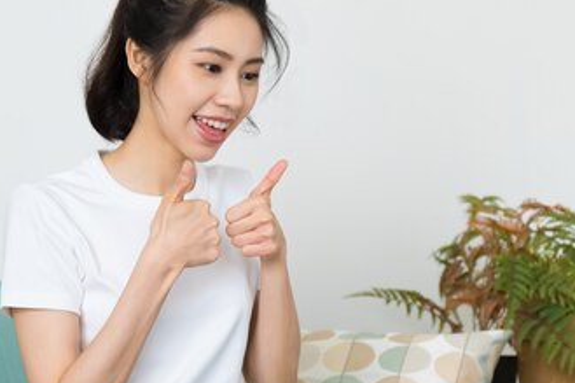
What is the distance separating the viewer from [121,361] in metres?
1.57

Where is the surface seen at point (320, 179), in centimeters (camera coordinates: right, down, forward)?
(7, -3, 293)

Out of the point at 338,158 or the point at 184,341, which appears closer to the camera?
the point at 184,341

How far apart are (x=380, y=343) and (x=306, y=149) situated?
715 mm

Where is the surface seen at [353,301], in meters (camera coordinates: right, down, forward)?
(0.14, 0.23, 2.96)

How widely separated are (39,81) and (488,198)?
0.87 meters

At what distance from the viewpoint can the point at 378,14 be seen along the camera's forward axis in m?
3.08

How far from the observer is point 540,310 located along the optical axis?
2506 mm

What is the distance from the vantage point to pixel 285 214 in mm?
2860

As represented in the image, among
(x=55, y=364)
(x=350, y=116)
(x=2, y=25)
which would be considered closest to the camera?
(x=55, y=364)

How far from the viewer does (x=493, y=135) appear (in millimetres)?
3241

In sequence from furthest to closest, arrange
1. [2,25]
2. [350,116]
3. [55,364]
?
[350,116] → [2,25] → [55,364]

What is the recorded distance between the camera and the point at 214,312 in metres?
1.81

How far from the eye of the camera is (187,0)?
185 centimetres

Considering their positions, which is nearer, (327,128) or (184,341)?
(184,341)

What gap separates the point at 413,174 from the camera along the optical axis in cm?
309

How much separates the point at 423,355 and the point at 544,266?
41cm

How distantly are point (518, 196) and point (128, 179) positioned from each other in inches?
62.6

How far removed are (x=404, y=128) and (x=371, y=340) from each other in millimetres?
888

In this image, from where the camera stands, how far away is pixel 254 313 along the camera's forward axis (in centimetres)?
193

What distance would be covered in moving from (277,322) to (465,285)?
2.90 feet

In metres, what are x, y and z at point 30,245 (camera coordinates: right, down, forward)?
(-0.31, 0.07, 1.72)

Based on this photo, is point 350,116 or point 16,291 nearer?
point 16,291
